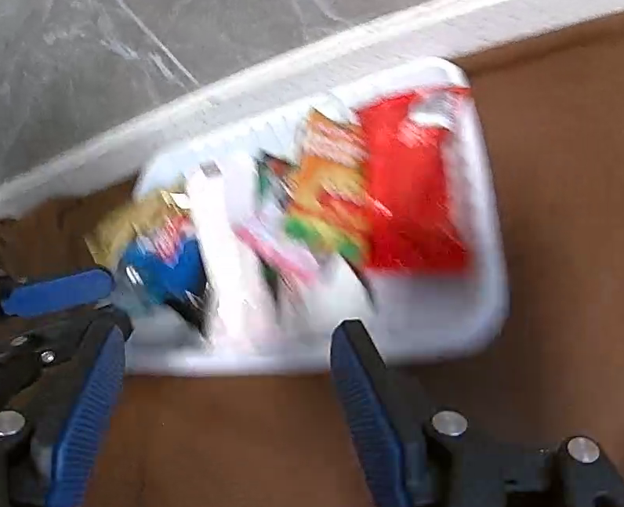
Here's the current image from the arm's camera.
what's the real distance the spot at (324, 331) to the spot at (458, 334) 0.07 m
Please tell me the depth of the spot at (458, 334) as seen from the camera. 0.21 m
quick check: the spot at (184, 80) or the spot at (102, 505) closer to cam? The spot at (102, 505)
How far away from the viewer does the spot at (464, 412) sit? 0.22 m
Say whether the spot at (324, 331) sits closer to the lens than the spot at (564, 317) does. No
In this image, is the spot at (106, 486) over 0.6 m away from the camera? No
